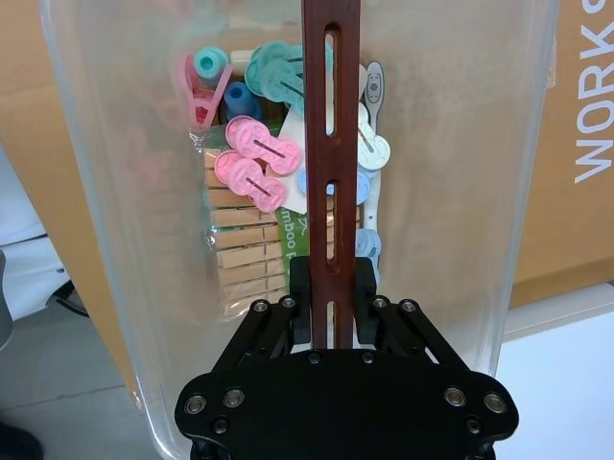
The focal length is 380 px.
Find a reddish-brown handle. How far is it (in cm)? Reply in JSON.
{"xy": [331, 153], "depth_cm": 14.9}
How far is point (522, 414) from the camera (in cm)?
40.7
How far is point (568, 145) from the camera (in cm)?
34.8
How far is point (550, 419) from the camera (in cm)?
41.6
